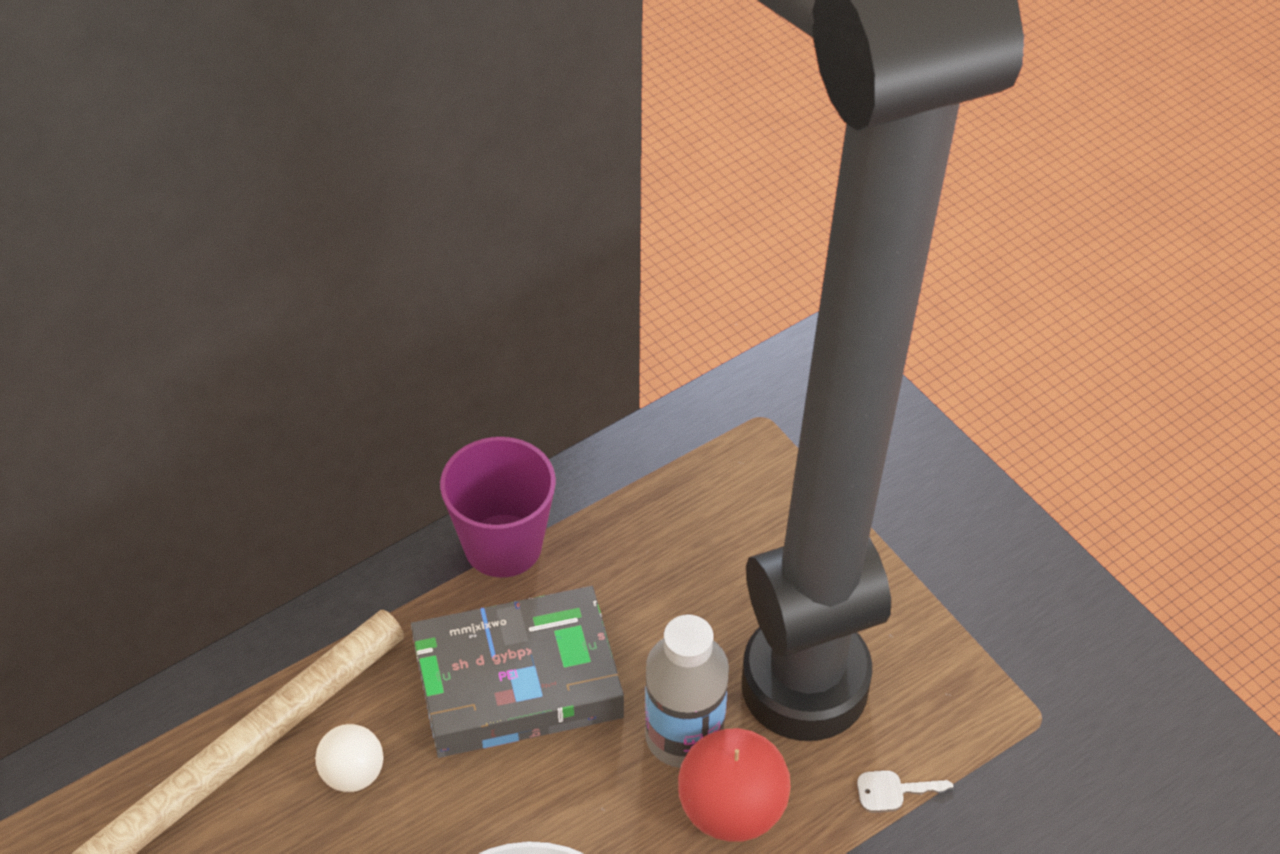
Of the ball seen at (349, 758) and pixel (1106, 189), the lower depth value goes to the ball seen at (349, 758).
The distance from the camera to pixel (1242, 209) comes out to 9 ft.
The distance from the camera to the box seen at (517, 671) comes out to 4 ft.
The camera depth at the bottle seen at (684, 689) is 4 ft.
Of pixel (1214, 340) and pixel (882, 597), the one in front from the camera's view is pixel (882, 597).
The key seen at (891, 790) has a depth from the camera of 4 ft.
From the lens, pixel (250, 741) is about 4 ft away.
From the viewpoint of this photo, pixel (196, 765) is 4 ft away.
